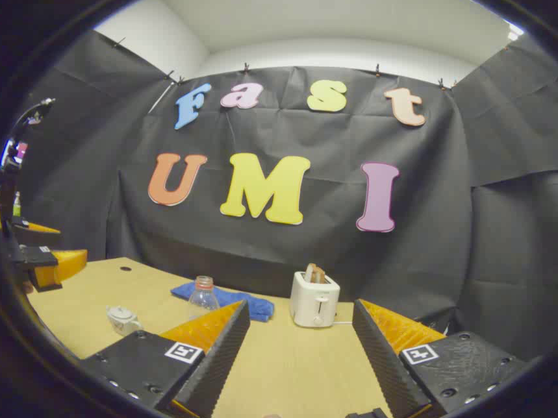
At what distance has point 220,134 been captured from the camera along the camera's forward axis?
998mm

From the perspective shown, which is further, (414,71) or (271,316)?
(414,71)

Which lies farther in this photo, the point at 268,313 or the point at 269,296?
the point at 269,296

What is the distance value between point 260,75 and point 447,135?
112.4 centimetres

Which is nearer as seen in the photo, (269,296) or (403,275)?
(403,275)

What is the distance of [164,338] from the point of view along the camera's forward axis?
70 mm

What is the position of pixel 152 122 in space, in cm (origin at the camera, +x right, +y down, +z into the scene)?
(-92.0, -67.9, 115.5)

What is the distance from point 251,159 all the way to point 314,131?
0.32 meters

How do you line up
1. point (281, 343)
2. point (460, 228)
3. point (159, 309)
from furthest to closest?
point (460, 228)
point (159, 309)
point (281, 343)

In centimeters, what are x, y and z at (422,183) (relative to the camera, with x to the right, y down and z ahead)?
(55.8, -11.8, 67.3)

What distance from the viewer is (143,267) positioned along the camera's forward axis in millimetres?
852

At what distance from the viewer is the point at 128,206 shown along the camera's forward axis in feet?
3.31

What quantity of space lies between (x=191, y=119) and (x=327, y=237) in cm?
108.7

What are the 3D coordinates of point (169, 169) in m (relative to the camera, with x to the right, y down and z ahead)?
(-0.606, -0.246, 1.018)

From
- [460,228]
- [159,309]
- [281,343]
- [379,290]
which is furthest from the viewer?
[379,290]

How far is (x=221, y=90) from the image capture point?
109.3 centimetres

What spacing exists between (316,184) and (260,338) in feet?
2.13

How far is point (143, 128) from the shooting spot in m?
1.14

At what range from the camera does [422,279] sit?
0.61 m

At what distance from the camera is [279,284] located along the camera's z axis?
0.81m

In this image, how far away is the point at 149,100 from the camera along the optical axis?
44.70 inches

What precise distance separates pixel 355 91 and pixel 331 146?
1.415ft

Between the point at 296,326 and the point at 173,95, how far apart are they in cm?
176.1
